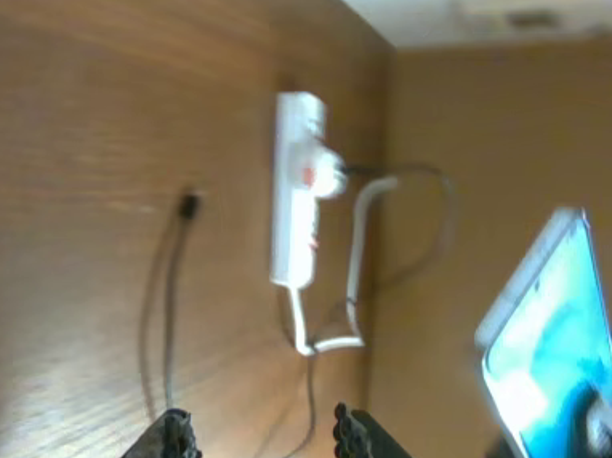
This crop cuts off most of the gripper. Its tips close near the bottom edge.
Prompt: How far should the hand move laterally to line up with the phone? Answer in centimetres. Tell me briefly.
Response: Maybe 9.9 cm right.

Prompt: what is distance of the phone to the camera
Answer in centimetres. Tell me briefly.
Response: Somewhere near 18.5 cm.

